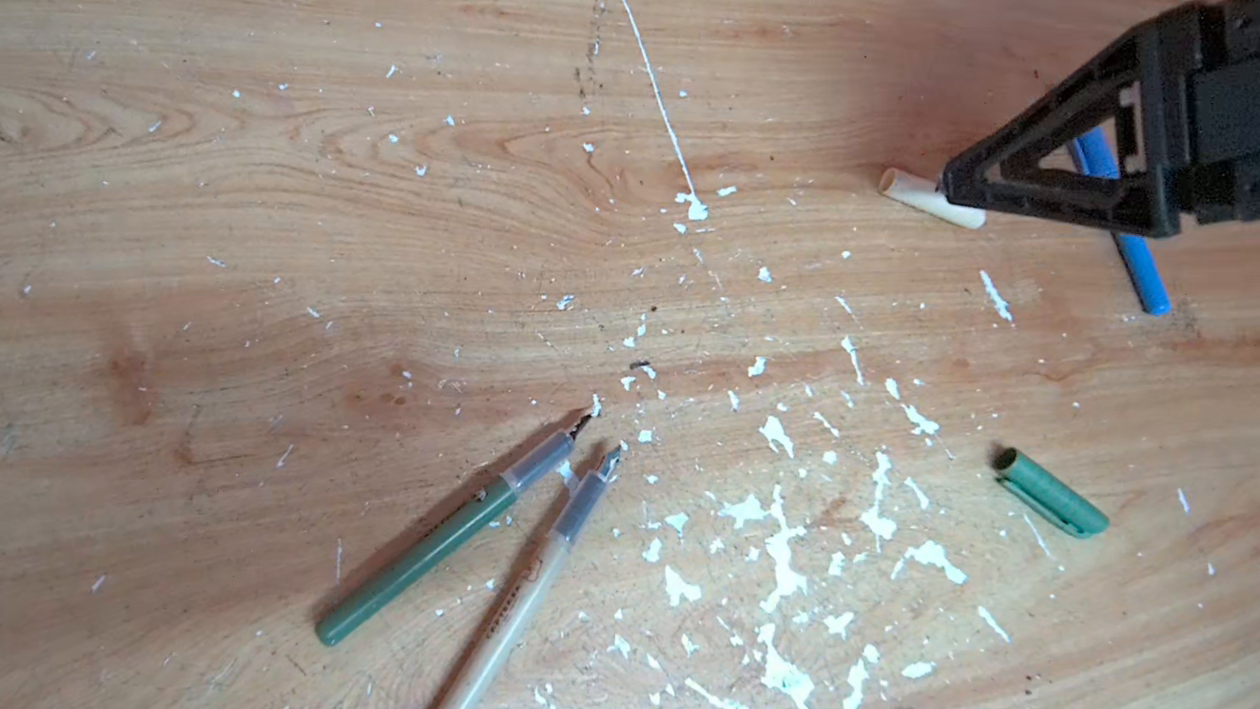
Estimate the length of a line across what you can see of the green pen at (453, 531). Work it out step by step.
Actual size ~ 12.2 cm
Edges: (320, 640), (586, 423)
Size in the image = sqrt((586 - 320)**2 + (640 - 423)**2) = 343 px
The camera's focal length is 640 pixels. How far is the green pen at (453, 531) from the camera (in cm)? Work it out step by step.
Depth = focal length * actual size / size in the image = 640 * 12.2 / 343 = 22.8 cm
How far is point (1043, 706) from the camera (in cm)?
28.5
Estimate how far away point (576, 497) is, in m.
0.249
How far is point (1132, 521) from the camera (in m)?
0.325
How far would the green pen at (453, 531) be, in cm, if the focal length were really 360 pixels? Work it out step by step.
Depth = focal length * actual size / size in the image = 360 * 12.2 / 343 = 12.8 cm
